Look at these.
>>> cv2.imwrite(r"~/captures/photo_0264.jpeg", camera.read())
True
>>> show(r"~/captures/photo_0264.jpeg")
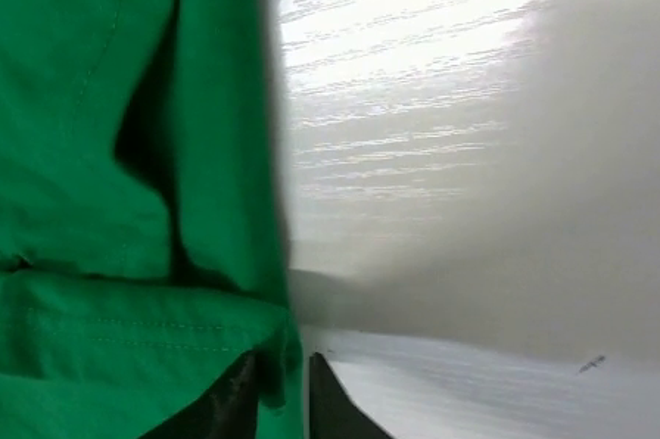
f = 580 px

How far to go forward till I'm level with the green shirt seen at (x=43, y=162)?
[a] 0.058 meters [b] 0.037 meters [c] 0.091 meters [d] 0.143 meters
[a]
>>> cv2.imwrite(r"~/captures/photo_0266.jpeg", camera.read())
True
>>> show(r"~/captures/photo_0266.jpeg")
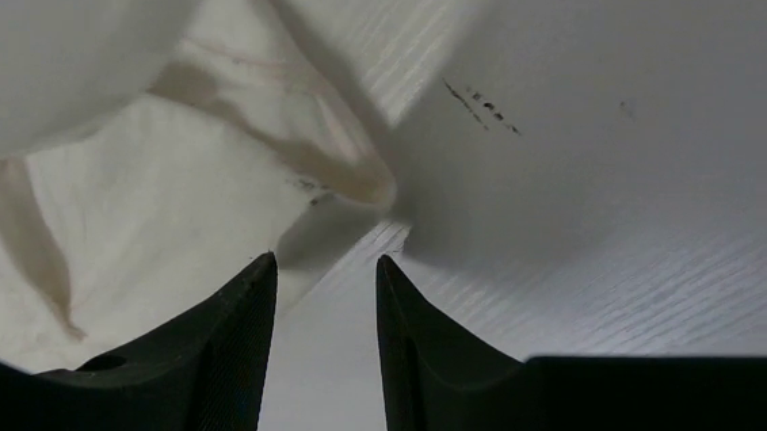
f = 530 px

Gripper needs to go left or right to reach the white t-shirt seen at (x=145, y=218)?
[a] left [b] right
[a]
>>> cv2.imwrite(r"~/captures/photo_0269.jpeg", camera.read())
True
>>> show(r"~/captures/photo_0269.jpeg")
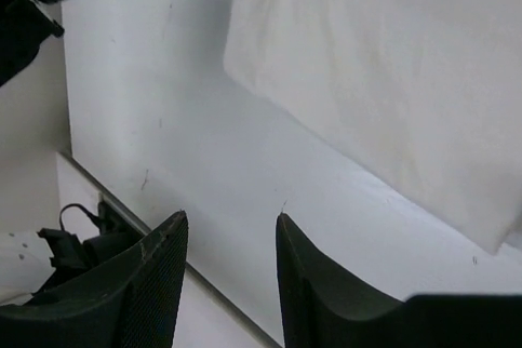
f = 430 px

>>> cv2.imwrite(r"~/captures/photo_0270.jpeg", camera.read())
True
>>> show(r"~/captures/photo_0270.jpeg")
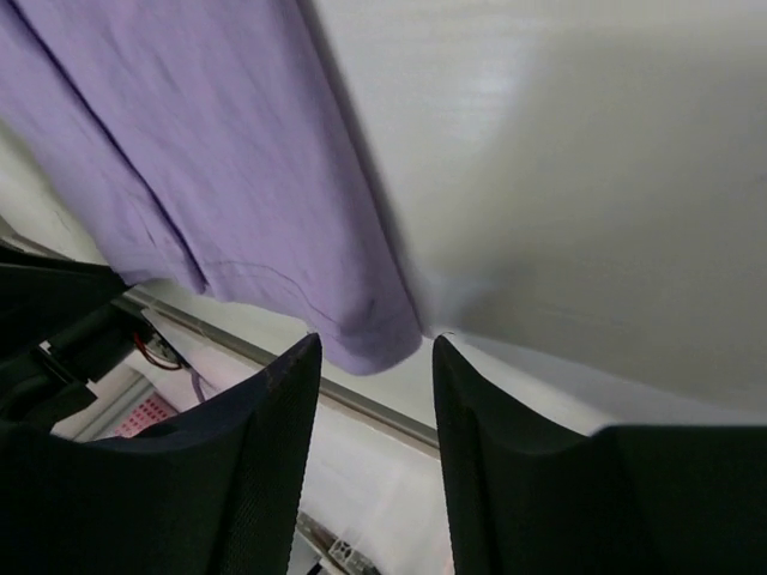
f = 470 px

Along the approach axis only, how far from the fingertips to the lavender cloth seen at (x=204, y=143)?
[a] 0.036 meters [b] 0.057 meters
[b]
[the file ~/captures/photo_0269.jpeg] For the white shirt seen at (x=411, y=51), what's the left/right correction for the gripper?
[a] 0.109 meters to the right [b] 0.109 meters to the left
[a]
